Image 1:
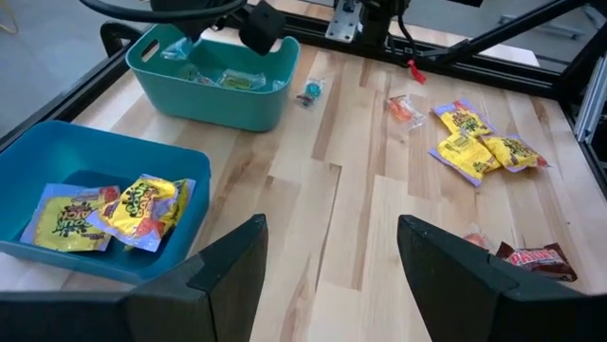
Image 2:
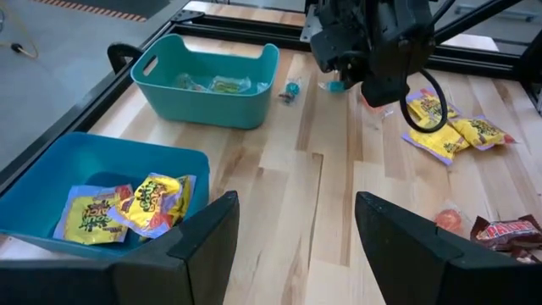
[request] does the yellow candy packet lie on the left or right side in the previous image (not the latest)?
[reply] right
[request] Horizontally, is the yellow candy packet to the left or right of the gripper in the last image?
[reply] left
